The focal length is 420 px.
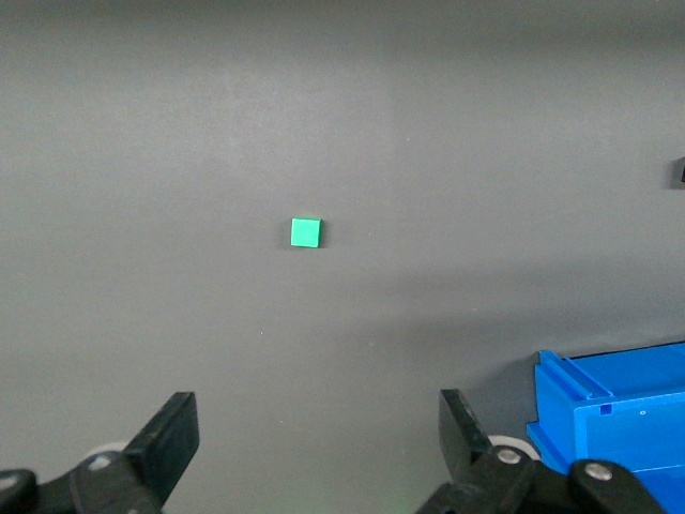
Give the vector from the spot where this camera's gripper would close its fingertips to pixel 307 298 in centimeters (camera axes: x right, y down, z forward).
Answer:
(-4.4, -1.0, 43.2)

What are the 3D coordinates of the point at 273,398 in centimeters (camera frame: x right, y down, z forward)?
(-11.0, 20.8, 62.7)

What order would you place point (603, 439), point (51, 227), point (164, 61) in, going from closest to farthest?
point (164, 61)
point (51, 227)
point (603, 439)

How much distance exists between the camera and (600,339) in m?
0.602

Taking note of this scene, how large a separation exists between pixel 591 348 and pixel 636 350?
2.41 inches

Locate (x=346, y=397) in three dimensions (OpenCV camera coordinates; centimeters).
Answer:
(0.1, 20.5, 62.5)

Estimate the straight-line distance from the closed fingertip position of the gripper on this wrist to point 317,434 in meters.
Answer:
0.517

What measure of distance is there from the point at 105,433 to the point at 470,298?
596 millimetres

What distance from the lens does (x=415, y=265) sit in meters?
0.585

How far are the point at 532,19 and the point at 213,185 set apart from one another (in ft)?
1.531

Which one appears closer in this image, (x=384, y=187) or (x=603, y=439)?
(x=384, y=187)

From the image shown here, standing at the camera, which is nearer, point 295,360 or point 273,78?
point 273,78

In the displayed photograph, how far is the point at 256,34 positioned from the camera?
528mm

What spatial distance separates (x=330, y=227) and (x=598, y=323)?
413 millimetres

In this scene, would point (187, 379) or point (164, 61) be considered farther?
point (187, 379)

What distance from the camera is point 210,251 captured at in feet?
1.917

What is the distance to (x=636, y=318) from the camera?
595 mm

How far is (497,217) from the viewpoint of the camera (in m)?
0.570

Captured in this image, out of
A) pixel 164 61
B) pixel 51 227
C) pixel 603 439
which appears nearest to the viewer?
pixel 164 61

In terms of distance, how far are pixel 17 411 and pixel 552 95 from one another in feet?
2.965

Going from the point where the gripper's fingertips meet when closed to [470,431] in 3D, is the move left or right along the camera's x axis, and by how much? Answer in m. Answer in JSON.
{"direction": "right", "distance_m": 0.046}

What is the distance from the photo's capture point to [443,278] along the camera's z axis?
0.588 meters

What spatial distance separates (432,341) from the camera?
606mm

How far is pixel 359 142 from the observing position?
0.554 m

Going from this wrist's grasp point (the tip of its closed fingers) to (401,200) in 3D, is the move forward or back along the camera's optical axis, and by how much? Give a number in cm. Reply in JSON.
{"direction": "forward", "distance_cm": 40.4}

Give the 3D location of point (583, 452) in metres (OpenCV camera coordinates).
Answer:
(0.288, 0.231, 0.497)

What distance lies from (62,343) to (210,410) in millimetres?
241
